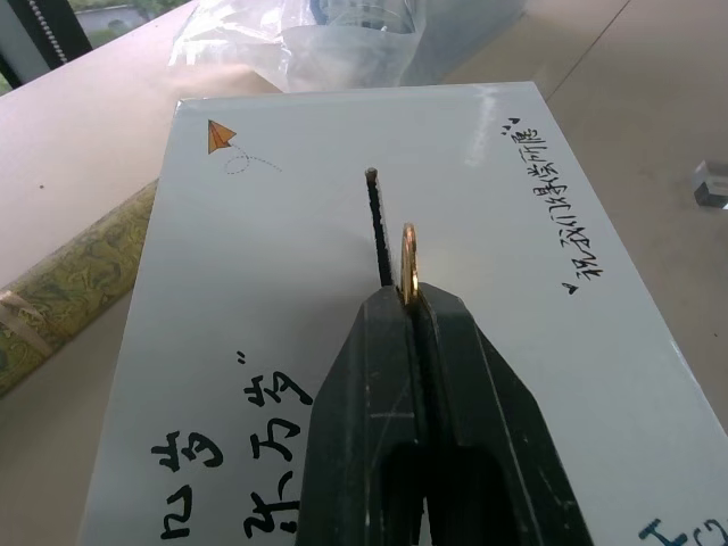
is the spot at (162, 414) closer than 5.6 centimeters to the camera nope
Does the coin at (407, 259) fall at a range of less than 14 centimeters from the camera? yep
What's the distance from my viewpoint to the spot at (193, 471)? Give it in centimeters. ~8.4 centimeters
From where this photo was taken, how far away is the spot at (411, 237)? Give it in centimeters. ~10.9 centimeters
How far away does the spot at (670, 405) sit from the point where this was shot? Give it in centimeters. ~9.4 centimeters
